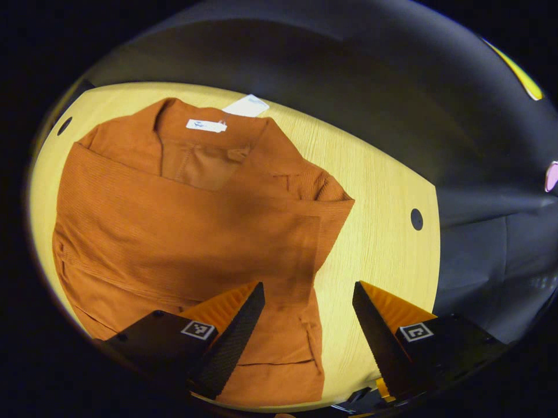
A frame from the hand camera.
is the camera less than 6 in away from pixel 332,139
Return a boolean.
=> false
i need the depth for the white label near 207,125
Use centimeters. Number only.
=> 22.0
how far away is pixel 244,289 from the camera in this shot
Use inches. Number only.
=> 5.1
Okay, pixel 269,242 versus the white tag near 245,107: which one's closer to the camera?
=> pixel 269,242
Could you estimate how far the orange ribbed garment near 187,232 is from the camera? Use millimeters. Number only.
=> 186
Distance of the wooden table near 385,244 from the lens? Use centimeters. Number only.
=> 27.6
